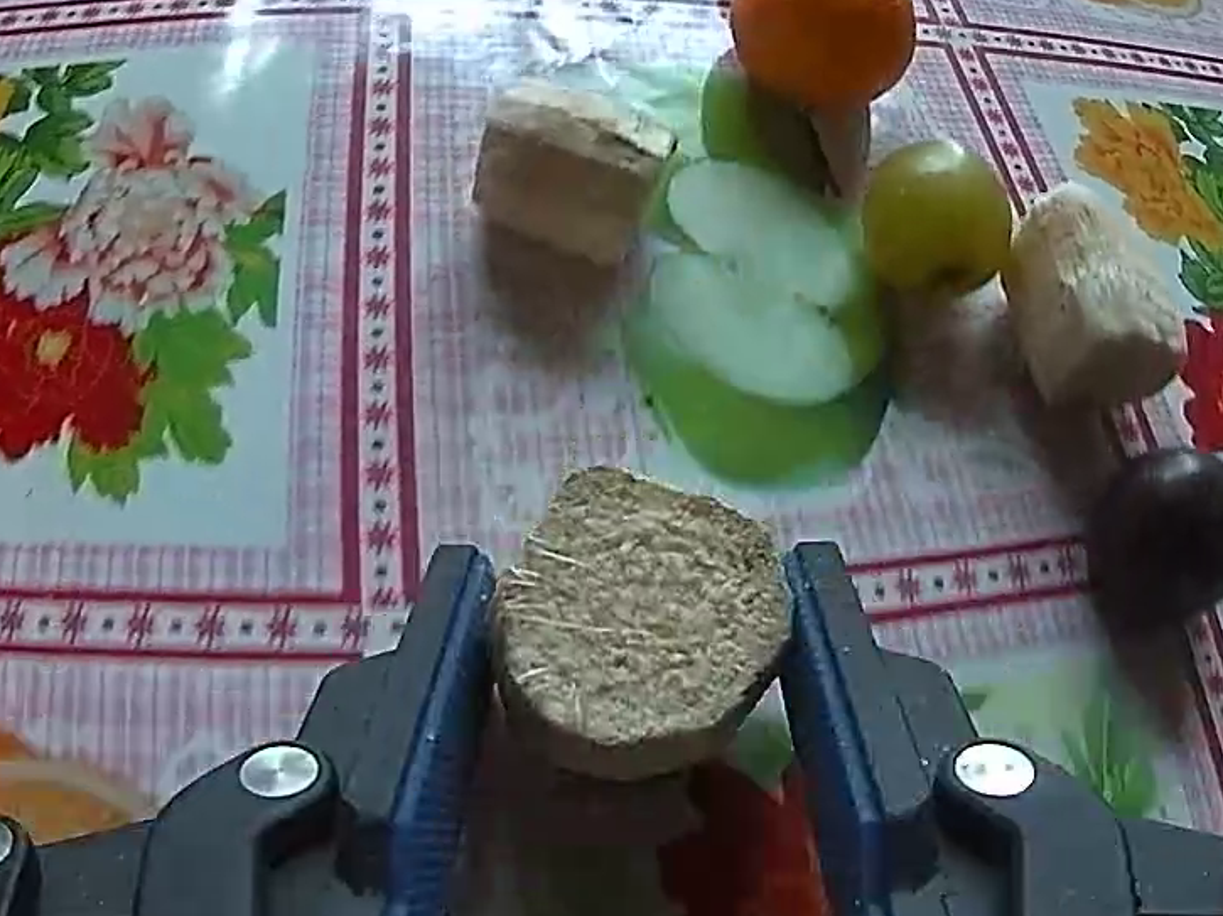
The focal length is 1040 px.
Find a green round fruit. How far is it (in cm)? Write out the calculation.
Pixel: (932, 208)
Edge pixels: (936, 140), (936, 294)
Size in pixels = 294 − 140 = 154 px
Real size ≈ 2.5 cm
Distance from the camera = focal length × real size ÷ size in pixels = 1040 × 2.5 ÷ 154 = 16.9 cm
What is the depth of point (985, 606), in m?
0.14
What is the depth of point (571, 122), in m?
0.15
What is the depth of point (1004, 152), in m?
0.20
